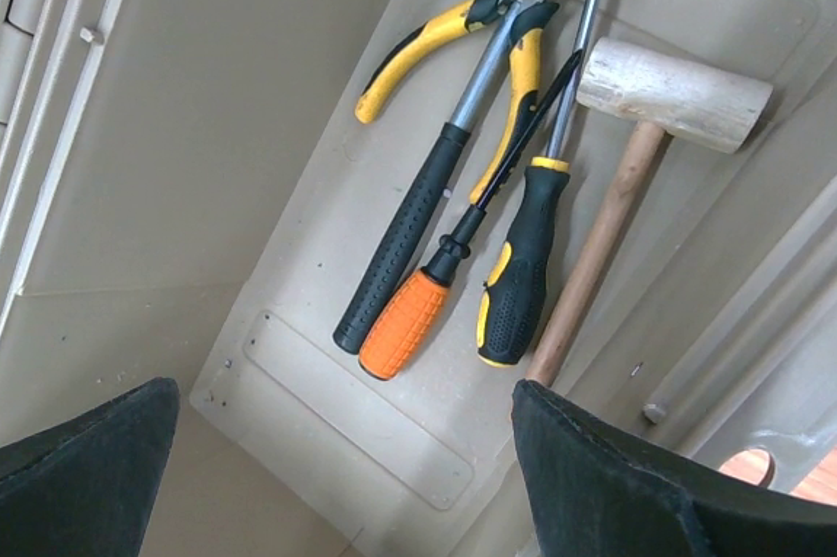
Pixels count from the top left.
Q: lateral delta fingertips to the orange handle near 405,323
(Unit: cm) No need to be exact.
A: right 3 centimetres
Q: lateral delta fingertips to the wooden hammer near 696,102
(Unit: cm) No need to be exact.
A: right 14 centimetres
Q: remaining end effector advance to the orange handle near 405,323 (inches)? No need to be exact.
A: approx. 4 inches
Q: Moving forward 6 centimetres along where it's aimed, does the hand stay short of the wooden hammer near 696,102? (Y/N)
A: Y
